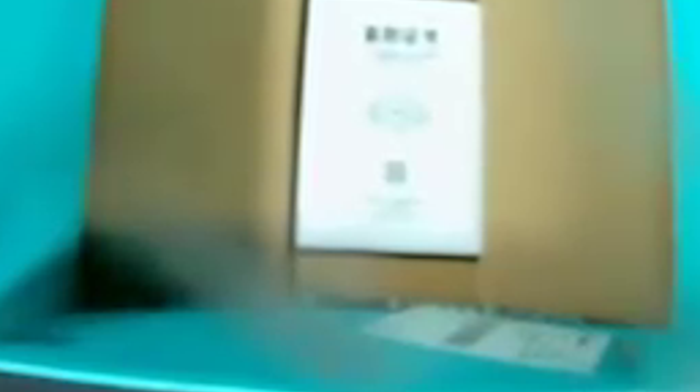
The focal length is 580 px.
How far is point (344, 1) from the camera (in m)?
0.345
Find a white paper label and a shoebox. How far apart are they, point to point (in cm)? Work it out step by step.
White paper label: pixel (390, 126), depth ≈ 34.7 cm
Shoebox: pixel (385, 69), depth ≈ 34.7 cm
Difference across the image ≈ 3.7 cm
Depth difference = 34.7 - 34.7 = 0.0 cm
Straight-line distance = √(difference across the image² + depth difference²) = √(3.7² + 0.0²) = 3.7 cm
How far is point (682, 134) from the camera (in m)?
0.338
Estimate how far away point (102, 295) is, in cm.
34.2
